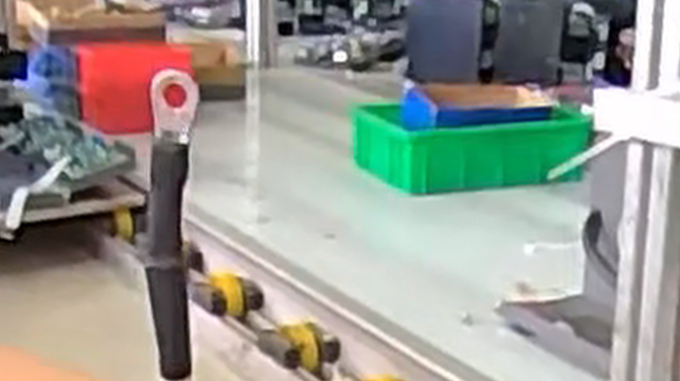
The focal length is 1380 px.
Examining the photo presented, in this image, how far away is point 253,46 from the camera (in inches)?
99.25

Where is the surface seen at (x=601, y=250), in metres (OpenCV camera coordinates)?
(0.214, 0.049, 1.139)

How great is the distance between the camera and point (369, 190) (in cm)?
161.9

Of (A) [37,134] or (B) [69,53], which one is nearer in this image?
(A) [37,134]

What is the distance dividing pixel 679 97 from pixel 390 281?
1.590 feet

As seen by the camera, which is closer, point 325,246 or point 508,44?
point 325,246

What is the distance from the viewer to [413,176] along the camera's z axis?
1.61 metres

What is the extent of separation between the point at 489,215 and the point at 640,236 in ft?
2.12

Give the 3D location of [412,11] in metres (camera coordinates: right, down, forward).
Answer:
(0.123, -0.308, 2.395)

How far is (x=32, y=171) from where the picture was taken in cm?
163.1

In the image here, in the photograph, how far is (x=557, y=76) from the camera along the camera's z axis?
6.651 feet

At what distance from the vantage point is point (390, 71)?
2325 mm

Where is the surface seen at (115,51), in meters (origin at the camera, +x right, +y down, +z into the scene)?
(-0.300, -0.185, 1.836)

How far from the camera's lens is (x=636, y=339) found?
0.87 m

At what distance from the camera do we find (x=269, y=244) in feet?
4.66

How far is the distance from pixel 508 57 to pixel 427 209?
75.1 cm

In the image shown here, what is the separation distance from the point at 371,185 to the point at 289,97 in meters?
0.53

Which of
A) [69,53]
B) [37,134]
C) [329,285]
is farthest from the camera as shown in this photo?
[69,53]

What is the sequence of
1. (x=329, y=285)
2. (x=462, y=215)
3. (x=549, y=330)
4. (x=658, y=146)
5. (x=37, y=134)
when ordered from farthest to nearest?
(x=37, y=134)
(x=462, y=215)
(x=329, y=285)
(x=549, y=330)
(x=658, y=146)

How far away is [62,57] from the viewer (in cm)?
189.2

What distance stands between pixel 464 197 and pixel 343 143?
404 mm

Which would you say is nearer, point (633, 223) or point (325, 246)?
point (633, 223)

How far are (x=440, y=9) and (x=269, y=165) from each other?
680 mm
